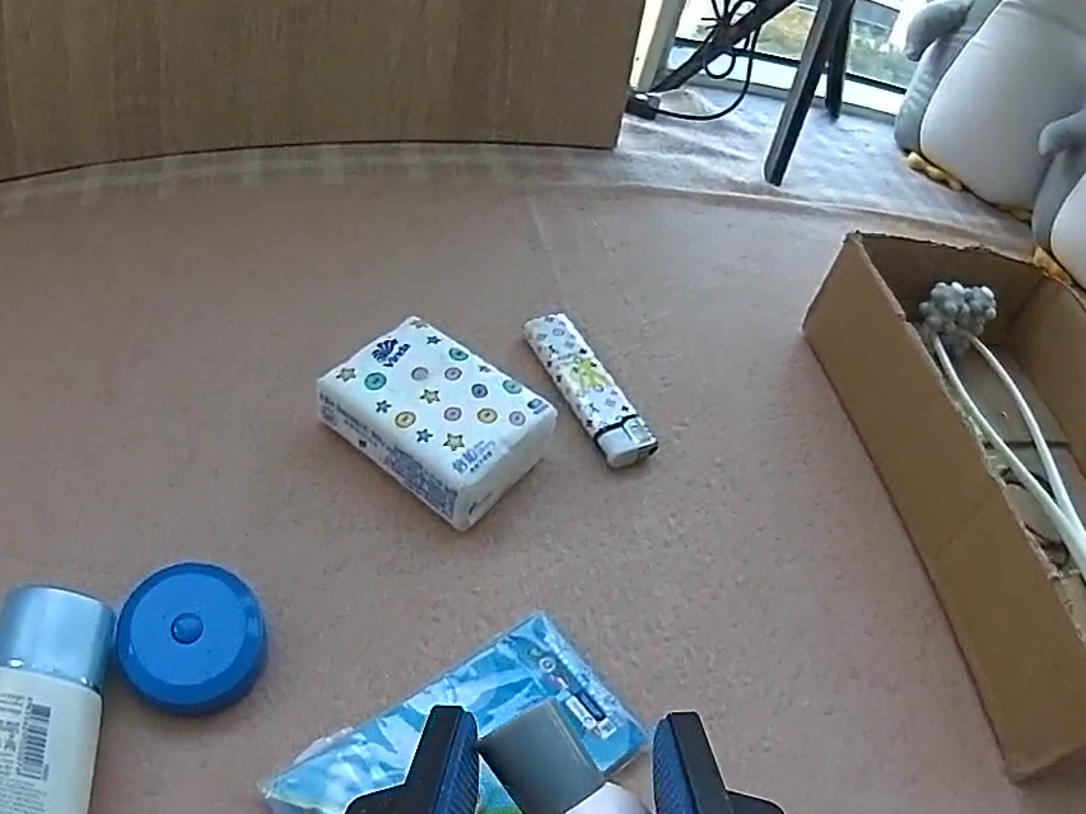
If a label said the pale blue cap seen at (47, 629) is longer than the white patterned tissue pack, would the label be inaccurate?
yes
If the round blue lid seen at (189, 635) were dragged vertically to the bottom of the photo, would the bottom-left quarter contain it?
yes
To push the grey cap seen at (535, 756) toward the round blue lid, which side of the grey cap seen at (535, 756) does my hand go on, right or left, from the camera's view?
right
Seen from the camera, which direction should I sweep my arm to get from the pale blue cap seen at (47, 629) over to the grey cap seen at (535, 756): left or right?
right
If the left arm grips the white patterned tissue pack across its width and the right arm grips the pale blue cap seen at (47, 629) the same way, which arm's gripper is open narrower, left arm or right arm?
right arm
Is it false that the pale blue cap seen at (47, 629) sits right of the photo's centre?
yes
